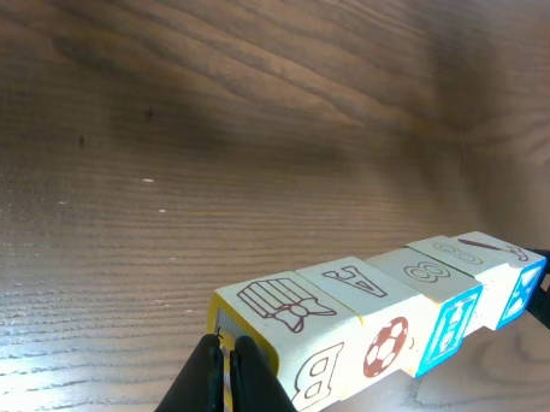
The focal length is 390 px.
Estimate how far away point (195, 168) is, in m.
0.223
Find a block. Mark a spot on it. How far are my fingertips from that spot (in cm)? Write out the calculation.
Where the fingertips would meet: pixel (225, 356), depth ≈ 9.5 cm
Block: pixel (272, 307), depth ≈ 10.2 cm
Forward = object depth - fingertip depth = 10.2 - 9.5 = 0.7 cm
Right of the fingertips ≈ 1.2 cm
Down from the fingertips ≈ -1.0 cm
Distance = sqrt(forward^2 + right^2 + down^2) = sqrt(0.7^2 + 1.2^2 + (-1.0)^2) = 1.7 cm
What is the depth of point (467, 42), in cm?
35.5
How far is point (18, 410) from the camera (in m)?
0.180
